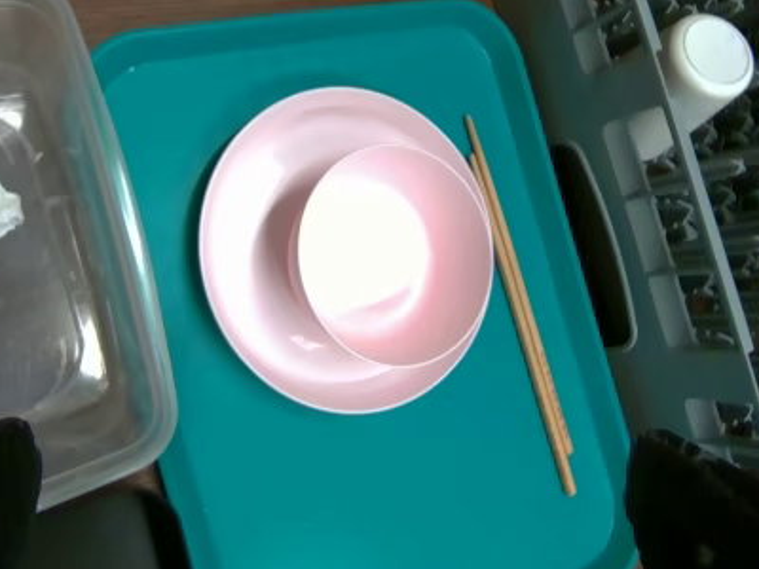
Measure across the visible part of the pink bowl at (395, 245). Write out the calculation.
Real size ~ 12.2 cm
Edges: (394, 145), (394, 365)
Apparent size = 365 - 145 = 220 px
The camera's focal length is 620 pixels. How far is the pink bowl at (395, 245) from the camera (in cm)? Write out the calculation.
Distance = focal length * real size / apparent size = 620 * 12.2 / 220 = 34.4 cm
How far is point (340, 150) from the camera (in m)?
0.370
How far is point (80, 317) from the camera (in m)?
0.305
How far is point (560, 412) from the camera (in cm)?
41.7
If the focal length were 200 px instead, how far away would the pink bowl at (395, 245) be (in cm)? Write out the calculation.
Distance = focal length * real size / apparent size = 200 * 12.2 / 220 = 11.1 cm
